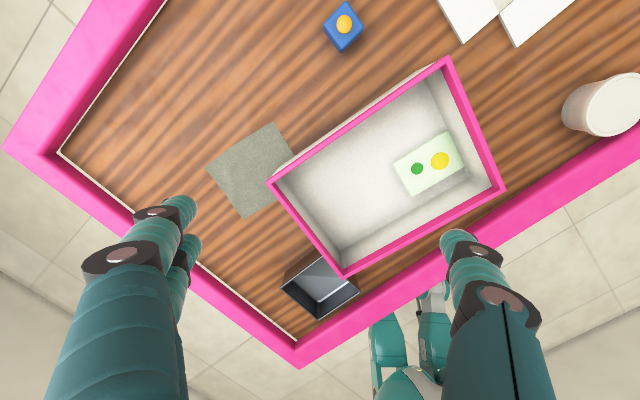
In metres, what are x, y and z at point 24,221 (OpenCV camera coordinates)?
(-1.640, 0.119, 1.274)

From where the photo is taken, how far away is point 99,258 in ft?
0.212

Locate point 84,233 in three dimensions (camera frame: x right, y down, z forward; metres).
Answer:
(-1.332, 0.190, 1.298)

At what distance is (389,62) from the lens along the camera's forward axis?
37.3 cm

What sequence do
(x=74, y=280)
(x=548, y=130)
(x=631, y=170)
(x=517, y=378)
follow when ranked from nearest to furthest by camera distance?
(x=517, y=378) < (x=548, y=130) < (x=631, y=170) < (x=74, y=280)

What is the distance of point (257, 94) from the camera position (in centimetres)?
39.0

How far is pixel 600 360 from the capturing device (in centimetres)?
141.2

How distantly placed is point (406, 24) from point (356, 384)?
216.8 centimetres

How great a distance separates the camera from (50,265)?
4.509 ft

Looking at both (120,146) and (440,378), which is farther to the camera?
(440,378)

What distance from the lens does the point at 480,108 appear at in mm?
397

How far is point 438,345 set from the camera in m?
0.762

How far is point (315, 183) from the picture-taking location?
439 millimetres

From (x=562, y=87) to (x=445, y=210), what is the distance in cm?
28.2

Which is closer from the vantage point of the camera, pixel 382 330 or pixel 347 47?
pixel 347 47

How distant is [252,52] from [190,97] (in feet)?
0.429

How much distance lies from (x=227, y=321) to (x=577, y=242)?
2.164m

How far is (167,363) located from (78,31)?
513 mm

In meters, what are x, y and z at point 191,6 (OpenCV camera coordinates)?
(-0.195, -0.294, 0.349)

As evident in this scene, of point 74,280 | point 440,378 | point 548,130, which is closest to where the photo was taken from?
point 548,130

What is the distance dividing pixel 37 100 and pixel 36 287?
6.022 feet

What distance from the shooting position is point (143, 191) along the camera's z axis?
0.451m
